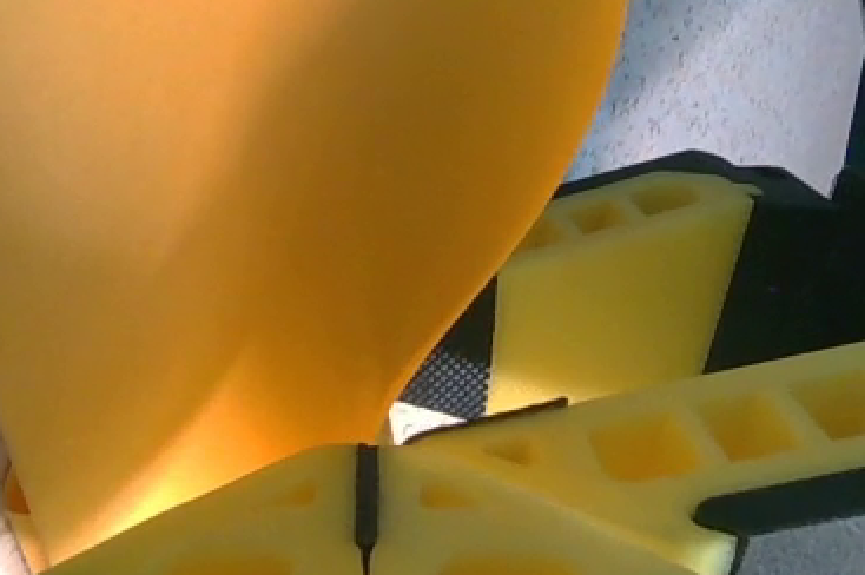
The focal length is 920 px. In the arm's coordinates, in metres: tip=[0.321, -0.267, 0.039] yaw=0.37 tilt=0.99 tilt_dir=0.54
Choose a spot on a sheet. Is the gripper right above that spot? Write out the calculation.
Sheet: pixel (218, 69)
Going straight down, the gripper lands at: (204, 423)
Gap right in the picture ≈ 0.006 m
Gap up in the picture ≈ 0.040 m
Picture right, in the arm's axes = (cos(yaw), sin(yaw)) = (cos(0.37), sin(0.37)) = (0.932, 0.362)
Picture up, in the arm's axes = (-sin(yaw), cos(yaw)) = (-0.362, 0.932)
Move = gap right × picture right + gap up × picture up = 0.006 × (0.932, 0.362) + 0.040 × (-0.362, 0.932) = (-0.009, 0.039) m
Target = tip + move = (0.321, -0.267) + (-0.009, 0.039) = (0.312, -0.228) m
Distance to move = √((-0.009)² + 0.039²) = 0.040 m
Lined up (within 0.02 m)? 0.040 ≥ 0.02, so no
